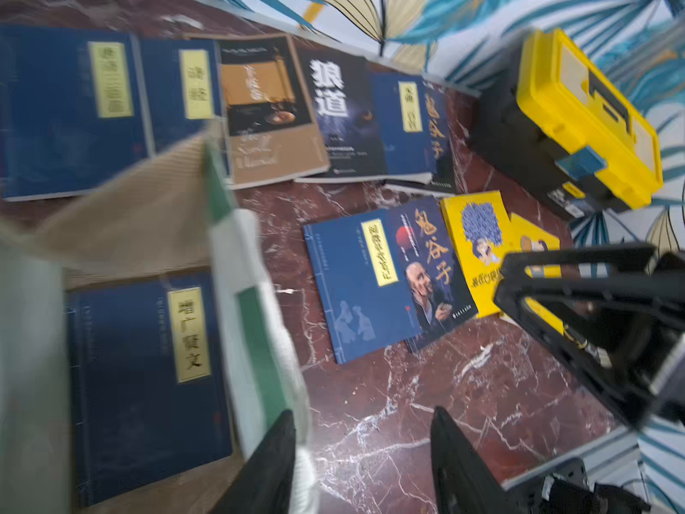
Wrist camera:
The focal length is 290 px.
### find the forward offset of the navy book near [150, 418] from the fingertips along the tool axis
Measure in inches.
4.9

### Say the move that gets the fingers lined up with the navy book near [150, 418]. Measure in inches. Count right and down as positive.
-8.3, 7.0

